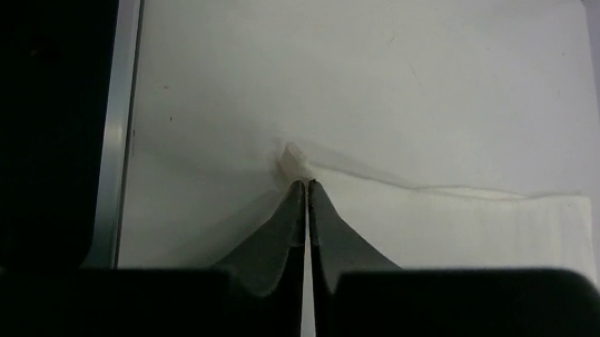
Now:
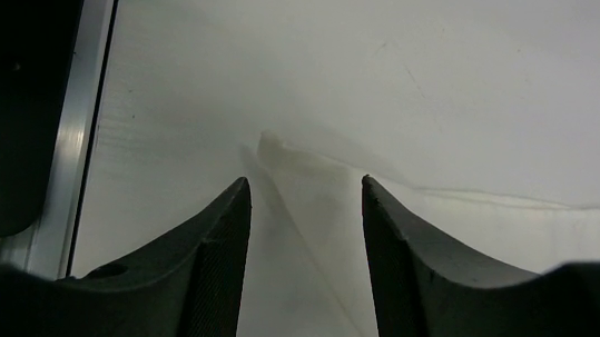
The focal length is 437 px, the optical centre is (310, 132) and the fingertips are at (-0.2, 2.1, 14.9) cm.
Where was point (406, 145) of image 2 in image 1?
[406, 143]
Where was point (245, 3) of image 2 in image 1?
out of view
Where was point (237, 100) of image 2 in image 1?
[265, 102]
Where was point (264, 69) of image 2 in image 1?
[287, 67]
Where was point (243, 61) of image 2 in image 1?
[268, 57]
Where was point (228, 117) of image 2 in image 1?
[258, 121]
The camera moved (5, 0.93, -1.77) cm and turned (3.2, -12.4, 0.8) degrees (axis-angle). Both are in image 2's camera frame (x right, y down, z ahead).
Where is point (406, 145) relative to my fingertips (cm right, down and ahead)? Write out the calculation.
Match in image 1: (406, 143)
Lens distortion: small
With the camera's turn undone = (406, 143) rotated by (-3.2, 12.4, -0.8) degrees = (513, 167)
Shift in x = 513 − 406 = 107 px
Pixels from centre = 513 − 310 = 203 px
Depth = (focal length × move right − pixels from centre × move ahead) ÷ shift = (437 × 5 − 203 × (-1.77)) ÷ 107 = (2185 − (-359.31)) ÷ 107 = 2544.31 ÷ 107 = 23.8 cm
Right of the camera = (x − centre x) × depth ÷ focal length = (406 − 310) × 23.8 ÷ 437 = 5.2 cm
Down from the camera = (y − centre y) × depth ÷ focal length = (145 − 132) × 23.8 ÷ 437 = 0.7 cm
Offset = (right, down, depth) − fingertips = (5.2, 0.7, 23.8) − (-0.2, 2.1, 14.9) = (5.4, -1.4, 8.9) cm
Is that point where the fingertips would close? no
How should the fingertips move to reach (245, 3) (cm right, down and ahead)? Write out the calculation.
Match in image 1: out of view, so can't triangulate
Depth by eye ≈ 19.0 cm
Right of the camera = (x − centre x) × depth ÷ focal length = (245 − 310) × 19.0 ÷ 437 = -2.8 cm
Down from the camera = (y − centre y) × depth ÷ focal length = (3 − 132) × 19.0 ÷ 437 = -5.6 cm
Offset = (right, down, depth) − fingertips = (-2.8, -5.6, 19.0) − (-0.2, 2.1, 14.9) = (-2.6, -7.7, 4.1) cm
Is that point where the fingertips would close? no
